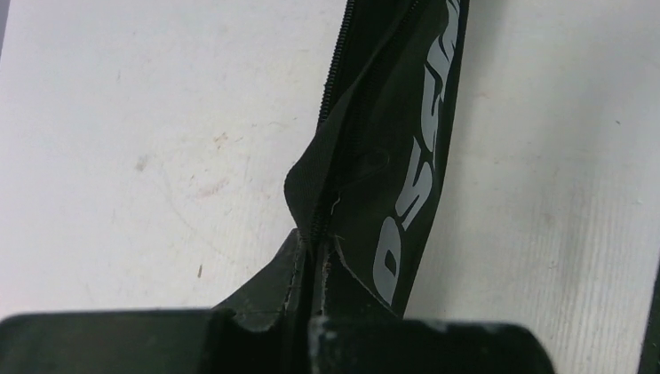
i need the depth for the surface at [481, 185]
Approximately 28.4 centimetres.
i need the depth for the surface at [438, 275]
Approximately 29.0 centimetres.
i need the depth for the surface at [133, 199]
Approximately 39.4 centimetres.
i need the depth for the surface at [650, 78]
Approximately 25.4 centimetres.
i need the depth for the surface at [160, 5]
Approximately 39.9 centimetres.
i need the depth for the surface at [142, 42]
Approximately 40.3 centimetres.
